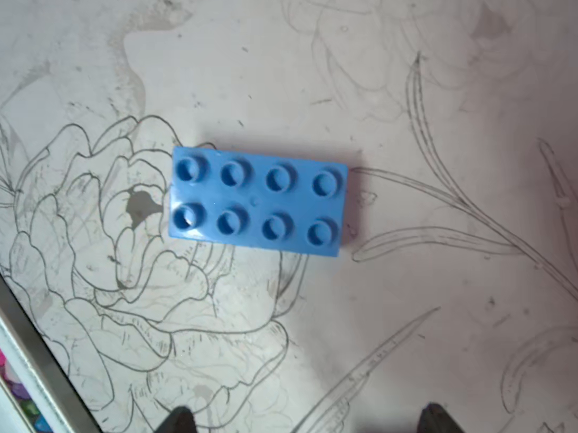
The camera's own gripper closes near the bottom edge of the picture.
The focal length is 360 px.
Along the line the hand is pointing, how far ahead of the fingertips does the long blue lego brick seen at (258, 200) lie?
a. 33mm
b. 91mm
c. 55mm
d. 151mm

c. 55mm

